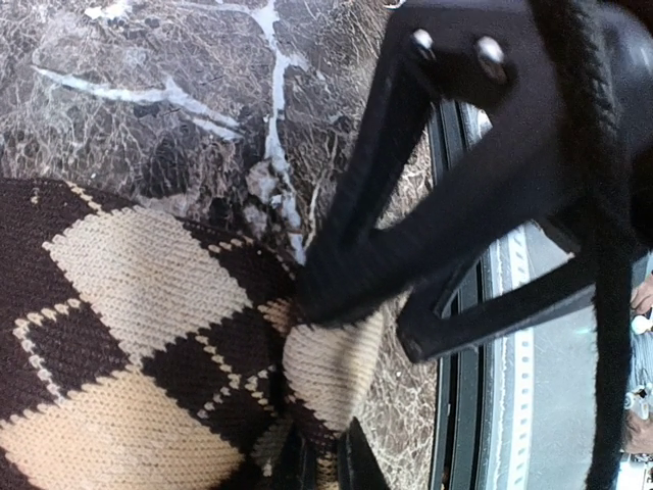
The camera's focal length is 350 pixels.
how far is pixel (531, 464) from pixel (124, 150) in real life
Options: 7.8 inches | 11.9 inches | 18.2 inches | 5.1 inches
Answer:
11.9 inches
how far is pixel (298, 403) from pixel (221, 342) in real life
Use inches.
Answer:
0.9 inches
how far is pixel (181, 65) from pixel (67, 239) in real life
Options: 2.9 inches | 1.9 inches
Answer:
2.9 inches
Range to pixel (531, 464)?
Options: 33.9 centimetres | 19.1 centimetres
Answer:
19.1 centimetres
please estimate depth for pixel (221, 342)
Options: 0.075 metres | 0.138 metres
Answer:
0.075 metres
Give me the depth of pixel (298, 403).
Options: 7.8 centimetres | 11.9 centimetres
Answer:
7.8 centimetres
